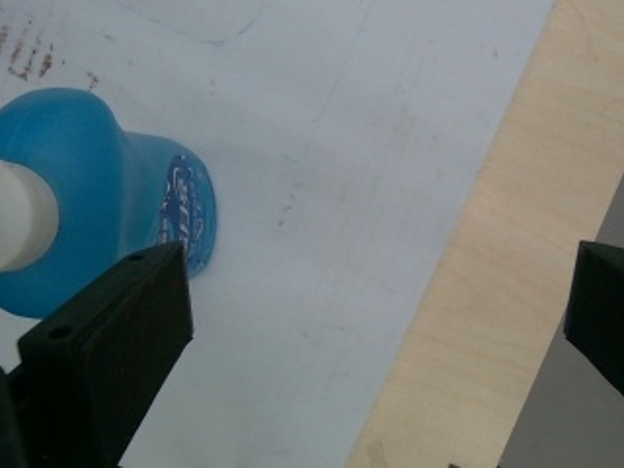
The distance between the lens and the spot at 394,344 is thirty-one centimetres.
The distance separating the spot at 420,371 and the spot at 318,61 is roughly twenty-five centimetres.
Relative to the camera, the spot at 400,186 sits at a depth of thirty-one centimetres.
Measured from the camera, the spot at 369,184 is thirty-one centimetres away.
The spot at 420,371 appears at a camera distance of thirty-three centimetres.
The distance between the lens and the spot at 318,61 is thirty-one centimetres.
